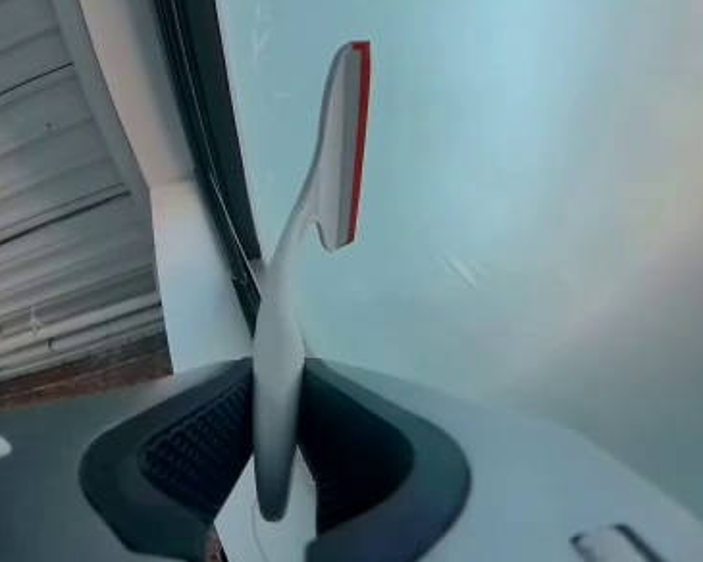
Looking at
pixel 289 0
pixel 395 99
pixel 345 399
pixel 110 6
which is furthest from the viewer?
pixel 110 6

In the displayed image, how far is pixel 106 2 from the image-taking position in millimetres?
472

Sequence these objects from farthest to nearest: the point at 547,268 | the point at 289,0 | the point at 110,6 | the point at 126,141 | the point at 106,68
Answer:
the point at 126,141 > the point at 106,68 > the point at 110,6 > the point at 289,0 > the point at 547,268

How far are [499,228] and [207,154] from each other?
1.770 ft

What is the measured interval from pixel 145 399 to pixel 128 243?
6.331ft

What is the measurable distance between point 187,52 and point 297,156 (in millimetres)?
304

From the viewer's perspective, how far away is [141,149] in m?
0.951

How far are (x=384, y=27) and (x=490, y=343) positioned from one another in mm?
183

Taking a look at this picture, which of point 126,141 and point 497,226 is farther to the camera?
point 126,141

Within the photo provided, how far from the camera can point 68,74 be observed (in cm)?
66.5

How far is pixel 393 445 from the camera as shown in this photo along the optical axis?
0.075 m

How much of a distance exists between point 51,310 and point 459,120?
94.43 inches

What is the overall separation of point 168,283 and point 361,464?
962mm

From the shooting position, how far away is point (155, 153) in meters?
0.999

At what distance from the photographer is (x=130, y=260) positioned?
1559mm

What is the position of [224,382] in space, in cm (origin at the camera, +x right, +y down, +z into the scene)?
(-3.9, 3.3, 8.7)

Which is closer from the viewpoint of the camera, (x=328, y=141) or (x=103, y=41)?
(x=328, y=141)

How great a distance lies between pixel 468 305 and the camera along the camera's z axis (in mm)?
172

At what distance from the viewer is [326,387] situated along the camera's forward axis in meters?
0.092

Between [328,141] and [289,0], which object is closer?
[328,141]

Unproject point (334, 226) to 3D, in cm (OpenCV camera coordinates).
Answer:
(-0.7, -2.3, 12.0)

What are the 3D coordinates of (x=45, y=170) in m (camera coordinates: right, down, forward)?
(-1.494, -0.475, 0.881)

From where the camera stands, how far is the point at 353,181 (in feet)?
0.373
